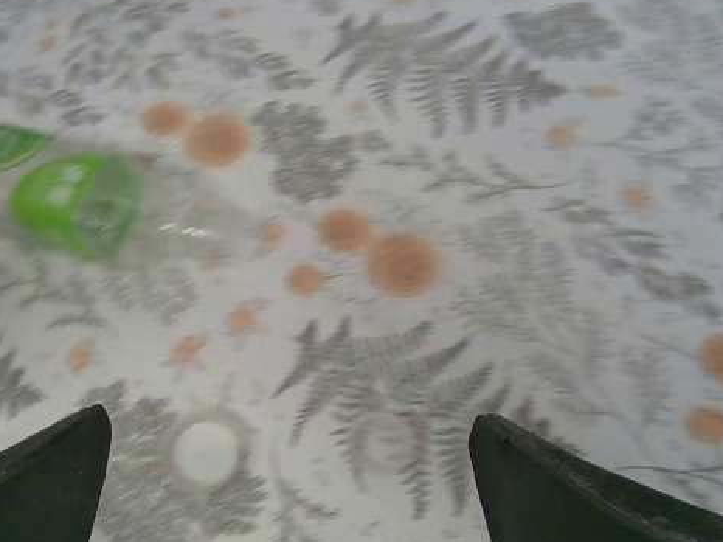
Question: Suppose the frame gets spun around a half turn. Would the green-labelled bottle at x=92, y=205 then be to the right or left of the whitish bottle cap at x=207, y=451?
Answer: right

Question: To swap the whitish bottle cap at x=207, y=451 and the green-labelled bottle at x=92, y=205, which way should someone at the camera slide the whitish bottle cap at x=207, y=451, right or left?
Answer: left

